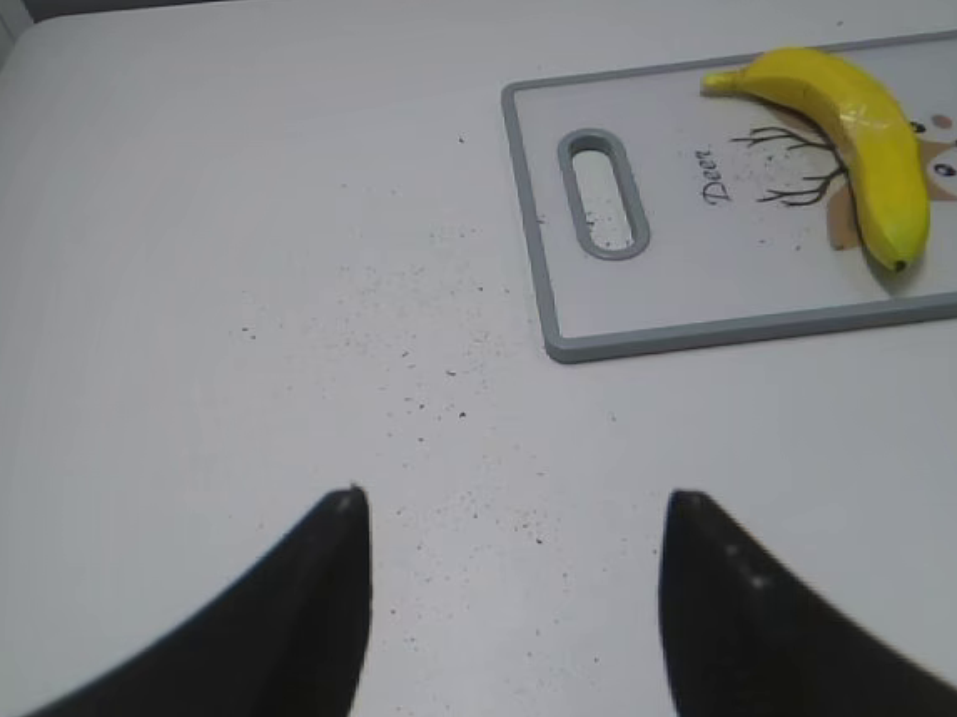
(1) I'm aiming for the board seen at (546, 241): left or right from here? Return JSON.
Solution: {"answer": "right"}
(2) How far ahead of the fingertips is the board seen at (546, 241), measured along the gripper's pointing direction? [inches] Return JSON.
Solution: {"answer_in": 13.4}
